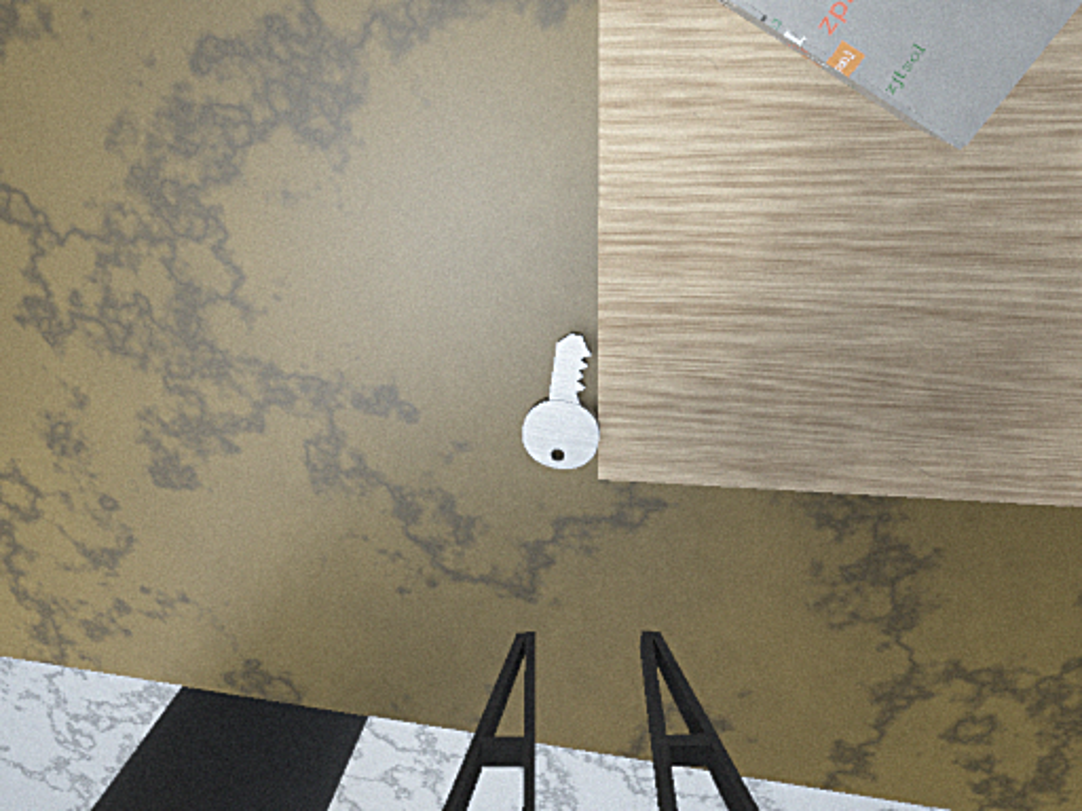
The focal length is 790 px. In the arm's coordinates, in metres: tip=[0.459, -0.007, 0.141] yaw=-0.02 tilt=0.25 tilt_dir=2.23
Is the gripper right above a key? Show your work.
Key: pixel (563, 412)
Spot straight below the gripper: (618, 423)
Offset right in the picture ≈ -0.014 m
Offset up in the picture ≈ 0.004 m
Picture right, in the arm's axes = (cos(yaw), sin(yaw)) = (cos(-0.02), sin(-0.02)) = (1.000, -0.020)
Picture up, in the arm's axes = (-sin(yaw), cos(yaw)) = (0.020, 1.000)
Move = offset right * picture right + offset up * picture up = -0.014 * (1.000, -0.020) + 0.004 * (0.020, 1.000) = (-0.014, 0.004) m
Target = tip + move = (0.459, -0.007) + (-0.014, 0.004) = (0.445, -0.003) m
Length of the move = sqrt((-0.014)^2 + 0.004^2) = 0.015 m
Lined up (within 0.02 m)? 0.015 < 0.02, so yes
